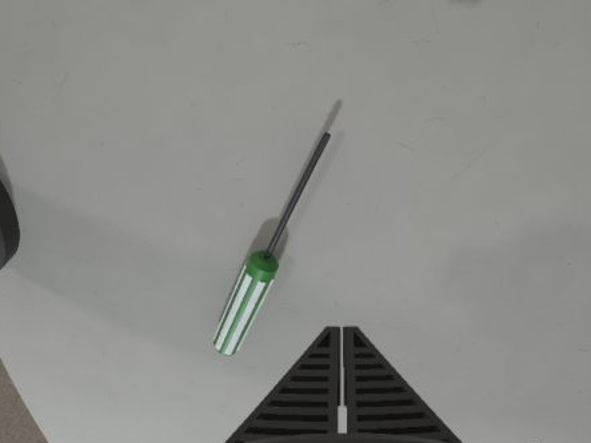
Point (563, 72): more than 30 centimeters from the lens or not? no
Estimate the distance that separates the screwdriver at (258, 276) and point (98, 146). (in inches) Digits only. 4.2
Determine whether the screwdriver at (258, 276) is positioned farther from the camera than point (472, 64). yes
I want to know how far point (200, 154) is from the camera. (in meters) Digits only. 0.195
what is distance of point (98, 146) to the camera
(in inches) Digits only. 7.9
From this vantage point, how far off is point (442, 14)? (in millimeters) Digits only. 148
